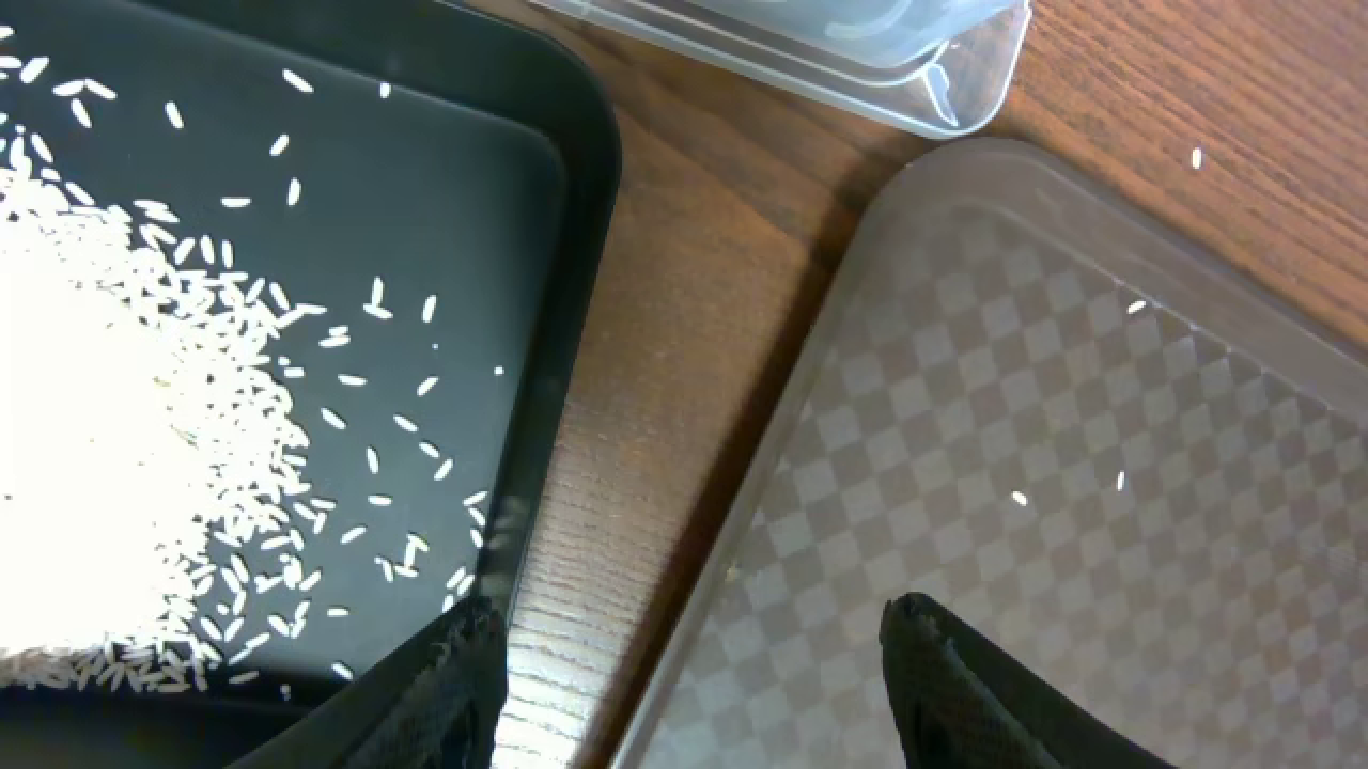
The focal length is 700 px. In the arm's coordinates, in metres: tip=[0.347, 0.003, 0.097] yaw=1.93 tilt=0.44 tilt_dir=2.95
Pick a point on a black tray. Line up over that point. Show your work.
Black tray: pixel (458, 171)
Going straight down, the gripper lands at: (598, 469)
Error right in the image ≈ -0.036 m
Error up in the image ≈ 0.081 m
Image right, in the arm's axes = (cos(yaw), sin(yaw)) = (cos(1.93), sin(1.93)) = (-0.352, 0.936)
Image up, in the arm's axes = (-sin(yaw), cos(yaw)) = (-0.936, -0.352)
Move = error right · image right + error up · image up = -0.036 · (-0.352, 0.936) + 0.081 · (-0.936, -0.352) = (-0.063, -0.062) m
New position = tip + move = (0.347, 0.003) + (-0.063, -0.062) = (0.284, -0.059) m
Length of the move = √((-0.063)² + (-0.062)²) = 0.088 m
Already lined up (within 0.02 m)? 0.088 ≥ 0.02, so no
